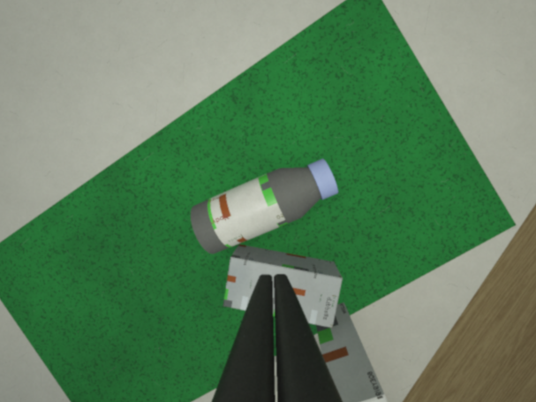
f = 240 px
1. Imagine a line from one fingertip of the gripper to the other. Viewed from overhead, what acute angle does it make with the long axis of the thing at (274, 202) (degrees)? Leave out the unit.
22
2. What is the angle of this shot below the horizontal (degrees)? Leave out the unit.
82
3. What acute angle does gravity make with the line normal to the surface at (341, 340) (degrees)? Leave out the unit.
90
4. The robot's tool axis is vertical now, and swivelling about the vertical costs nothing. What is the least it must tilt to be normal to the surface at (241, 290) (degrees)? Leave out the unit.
0
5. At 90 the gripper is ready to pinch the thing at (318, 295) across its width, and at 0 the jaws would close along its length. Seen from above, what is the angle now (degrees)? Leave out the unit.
11
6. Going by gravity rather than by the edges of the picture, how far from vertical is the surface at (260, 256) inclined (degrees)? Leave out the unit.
0
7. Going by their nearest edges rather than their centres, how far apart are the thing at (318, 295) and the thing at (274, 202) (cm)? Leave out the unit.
0.5
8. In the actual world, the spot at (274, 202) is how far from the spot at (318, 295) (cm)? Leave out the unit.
8.1
